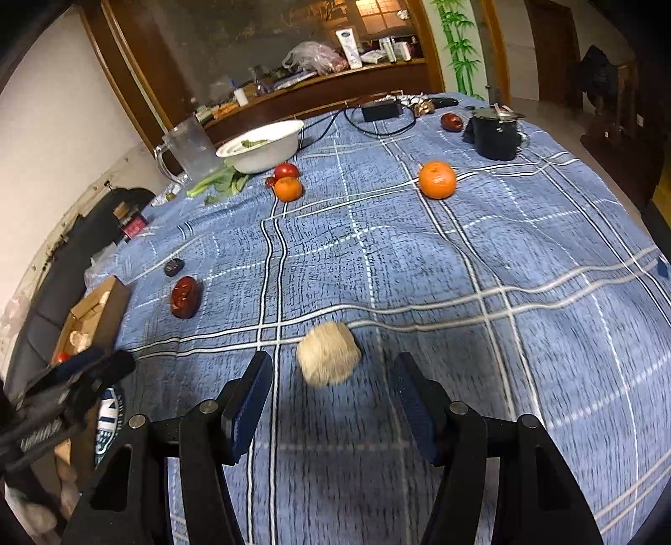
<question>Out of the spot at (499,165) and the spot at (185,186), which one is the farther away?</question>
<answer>The spot at (185,186).</answer>
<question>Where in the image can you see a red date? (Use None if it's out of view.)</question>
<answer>(451,122)</answer>
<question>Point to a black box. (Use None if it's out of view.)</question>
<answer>(494,132)</answer>
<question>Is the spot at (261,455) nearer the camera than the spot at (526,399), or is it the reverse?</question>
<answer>The spot at (526,399).</answer>
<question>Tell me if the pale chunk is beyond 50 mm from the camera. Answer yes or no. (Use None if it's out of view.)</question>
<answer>Yes.</answer>
